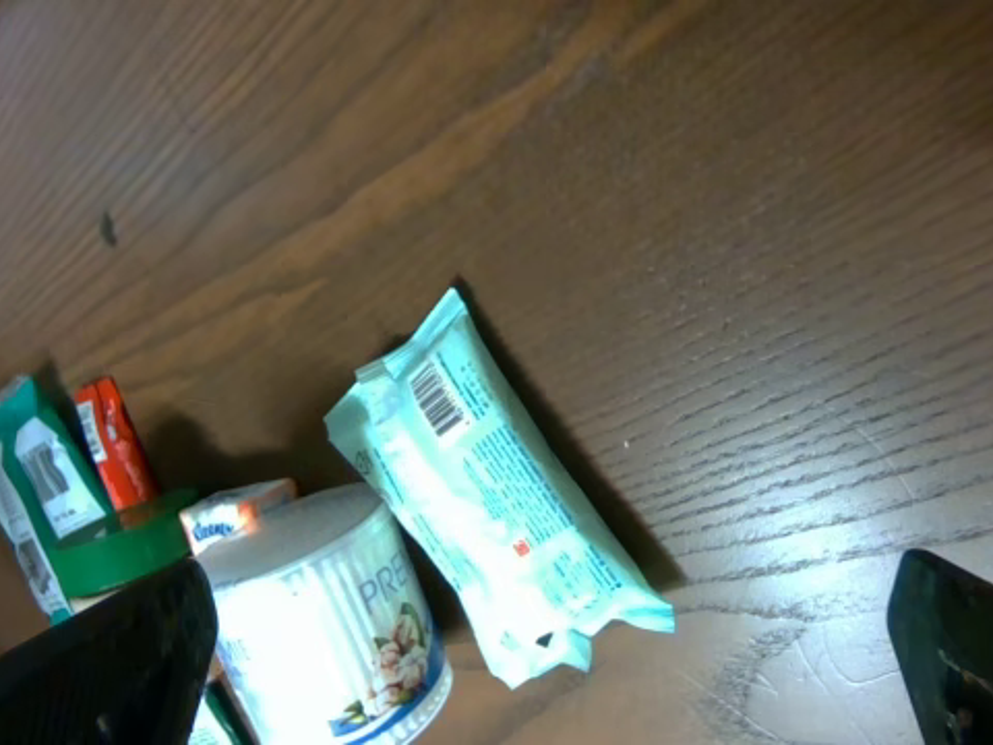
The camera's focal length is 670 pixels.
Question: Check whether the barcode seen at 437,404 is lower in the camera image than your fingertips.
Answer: no

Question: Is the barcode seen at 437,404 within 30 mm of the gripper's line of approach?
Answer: no

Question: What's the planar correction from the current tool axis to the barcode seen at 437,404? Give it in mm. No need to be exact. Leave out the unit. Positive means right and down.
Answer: (-36, 36)

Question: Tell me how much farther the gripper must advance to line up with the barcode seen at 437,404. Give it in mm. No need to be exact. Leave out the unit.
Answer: 134

